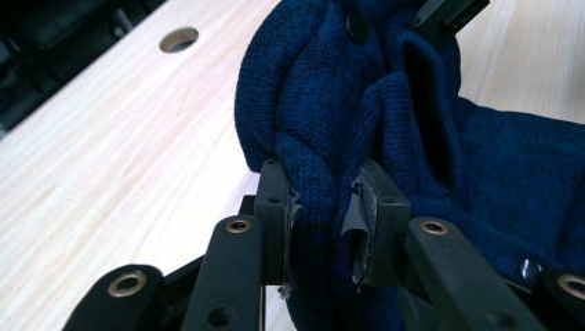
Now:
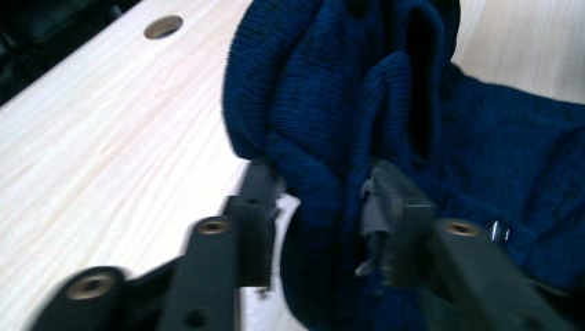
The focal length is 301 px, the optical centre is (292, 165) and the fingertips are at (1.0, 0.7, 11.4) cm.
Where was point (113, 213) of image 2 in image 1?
[141, 239]
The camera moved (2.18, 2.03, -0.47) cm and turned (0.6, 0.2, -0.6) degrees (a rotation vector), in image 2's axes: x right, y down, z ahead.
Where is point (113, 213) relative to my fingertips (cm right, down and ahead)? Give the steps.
Same point in image 1: (141, 239)
Lens distortion: small
With the camera's turn undone = (141, 239) rotated by (-0.6, -0.2, 0.6) degrees = (138, 241)
Shift in y = 241 − 213 = 28 px
Pixels from centre = 241 − 165 = 76 px
Depth = (focal length × move down − pixels from centre × move ahead) ÷ shift = (301 × 2.03 − 76 × (-0.47)) ÷ 28 = (611.03 − (-35.72)) ÷ 28 = 646.75 ÷ 28 = 23.1 cm
Right of the camera ≈ -13.9 cm
Down from the camera ≈ 3.7 cm
From the fingertips = (right, down, depth) − fingertips = (-13.9, 3.7, 23.1) − (1.0, 0.7, 11.4) = (-14.9, 3.0, 11.7) cm
Between the fingers? no
